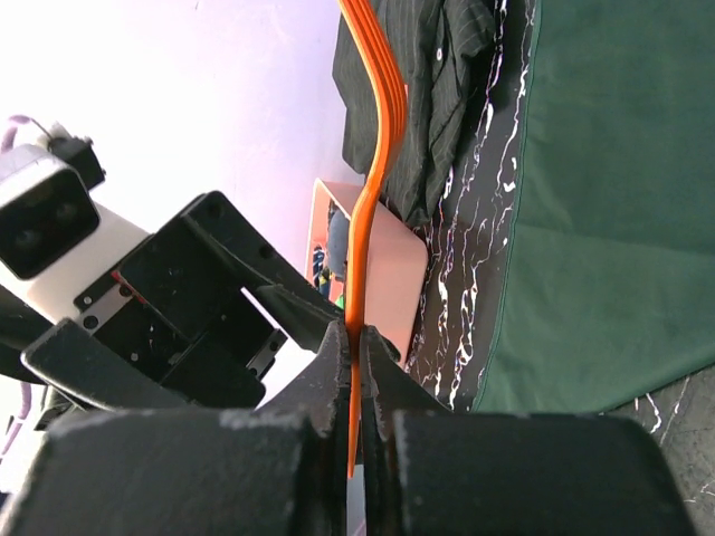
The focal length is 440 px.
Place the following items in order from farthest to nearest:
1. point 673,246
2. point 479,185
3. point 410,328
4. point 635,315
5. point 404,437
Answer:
point 410,328 > point 479,185 > point 635,315 > point 673,246 > point 404,437

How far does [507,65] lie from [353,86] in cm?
29.2

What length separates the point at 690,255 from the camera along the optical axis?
0.232 meters

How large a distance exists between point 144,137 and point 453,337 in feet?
1.823

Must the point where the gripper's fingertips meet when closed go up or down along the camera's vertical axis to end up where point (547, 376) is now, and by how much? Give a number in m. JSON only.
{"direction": "down", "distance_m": 0.060}

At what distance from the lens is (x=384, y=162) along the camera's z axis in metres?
0.113

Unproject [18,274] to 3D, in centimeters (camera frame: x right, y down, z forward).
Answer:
(-14.3, 0.1, 18.0)

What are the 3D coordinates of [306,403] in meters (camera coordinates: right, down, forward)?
(-0.010, 0.024, 0.079)

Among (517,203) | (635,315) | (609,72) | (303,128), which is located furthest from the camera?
(303,128)

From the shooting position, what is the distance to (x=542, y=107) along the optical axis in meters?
0.340

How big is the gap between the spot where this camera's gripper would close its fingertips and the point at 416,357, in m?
0.428

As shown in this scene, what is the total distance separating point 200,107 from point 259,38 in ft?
0.463

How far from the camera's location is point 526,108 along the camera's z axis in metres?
0.357

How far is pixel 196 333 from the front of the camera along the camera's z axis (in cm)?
21.6

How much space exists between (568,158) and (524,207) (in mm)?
57

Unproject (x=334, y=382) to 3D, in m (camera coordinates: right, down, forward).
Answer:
(-0.006, 0.023, 0.093)

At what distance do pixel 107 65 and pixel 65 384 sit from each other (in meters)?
0.635

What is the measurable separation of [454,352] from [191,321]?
322 mm

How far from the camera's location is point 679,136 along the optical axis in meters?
0.239

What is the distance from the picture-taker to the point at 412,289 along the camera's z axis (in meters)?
0.533

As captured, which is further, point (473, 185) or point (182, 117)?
point (182, 117)

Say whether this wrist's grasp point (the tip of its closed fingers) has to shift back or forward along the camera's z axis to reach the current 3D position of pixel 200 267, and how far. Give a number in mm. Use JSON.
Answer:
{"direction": "forward", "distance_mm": 69}

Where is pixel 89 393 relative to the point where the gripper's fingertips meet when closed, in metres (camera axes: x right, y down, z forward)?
(-0.101, 0.026, 0.015)

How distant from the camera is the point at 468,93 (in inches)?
17.21

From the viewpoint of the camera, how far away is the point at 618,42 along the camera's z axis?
0.278 meters

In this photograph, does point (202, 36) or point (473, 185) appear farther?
point (202, 36)
